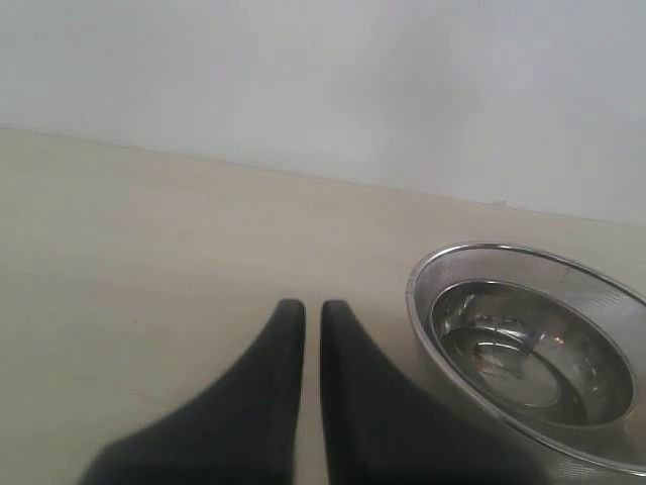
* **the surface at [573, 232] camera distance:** 69.4 centimetres.
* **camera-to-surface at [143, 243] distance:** 48.0 centimetres.
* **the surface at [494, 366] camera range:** 38.5 centimetres.
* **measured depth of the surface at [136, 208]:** 53.5 centimetres.
